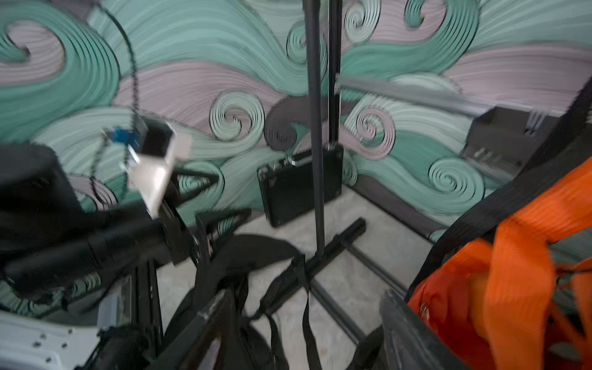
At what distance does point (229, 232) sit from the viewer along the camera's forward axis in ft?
0.924

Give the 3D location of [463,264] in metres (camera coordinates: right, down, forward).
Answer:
(0.194, 0.091, 0.248)

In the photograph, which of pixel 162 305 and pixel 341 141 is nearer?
pixel 162 305

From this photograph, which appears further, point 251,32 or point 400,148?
point 400,148

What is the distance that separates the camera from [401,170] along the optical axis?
681mm

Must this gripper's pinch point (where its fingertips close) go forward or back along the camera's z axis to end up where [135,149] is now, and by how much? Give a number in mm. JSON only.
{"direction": "forward", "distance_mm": 107}

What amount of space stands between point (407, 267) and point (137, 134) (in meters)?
0.645

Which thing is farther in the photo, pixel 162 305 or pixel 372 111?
pixel 372 111

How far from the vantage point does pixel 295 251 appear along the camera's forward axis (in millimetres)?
632

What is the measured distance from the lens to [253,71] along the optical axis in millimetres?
598

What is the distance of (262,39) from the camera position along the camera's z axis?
57.7 cm

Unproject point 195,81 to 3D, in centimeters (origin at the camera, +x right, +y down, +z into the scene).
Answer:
(-27.1, -24.1, 52.7)

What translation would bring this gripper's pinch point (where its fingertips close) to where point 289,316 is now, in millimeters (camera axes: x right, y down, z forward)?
(-28, 248, 400)

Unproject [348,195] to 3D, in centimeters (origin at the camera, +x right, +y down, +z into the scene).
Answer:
(19.2, 4.6, 83.9)

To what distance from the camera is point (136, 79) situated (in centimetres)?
46.1

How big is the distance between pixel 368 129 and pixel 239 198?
0.519 meters

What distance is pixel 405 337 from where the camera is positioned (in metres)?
0.075

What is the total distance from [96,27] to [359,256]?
763 millimetres

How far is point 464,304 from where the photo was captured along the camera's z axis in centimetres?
24.8

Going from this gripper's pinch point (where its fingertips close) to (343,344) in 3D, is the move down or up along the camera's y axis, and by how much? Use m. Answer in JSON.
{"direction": "down", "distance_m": 0.274}

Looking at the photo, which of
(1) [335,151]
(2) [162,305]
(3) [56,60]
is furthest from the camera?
(1) [335,151]

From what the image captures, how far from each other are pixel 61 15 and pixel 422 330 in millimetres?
643

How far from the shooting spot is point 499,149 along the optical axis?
0.332 meters

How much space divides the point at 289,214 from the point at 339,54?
544 millimetres

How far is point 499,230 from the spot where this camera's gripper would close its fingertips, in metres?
0.211

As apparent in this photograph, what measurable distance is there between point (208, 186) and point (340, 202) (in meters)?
0.555

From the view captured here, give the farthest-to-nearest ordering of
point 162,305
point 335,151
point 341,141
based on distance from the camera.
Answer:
1. point 341,141
2. point 335,151
3. point 162,305
